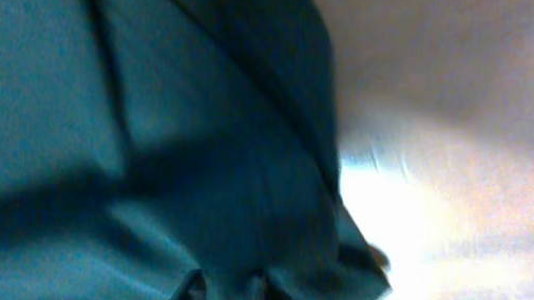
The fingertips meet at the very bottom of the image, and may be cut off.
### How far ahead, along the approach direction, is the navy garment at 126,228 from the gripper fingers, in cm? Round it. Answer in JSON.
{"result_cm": 4}

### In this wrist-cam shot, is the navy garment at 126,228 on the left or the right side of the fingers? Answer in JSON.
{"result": "left"}

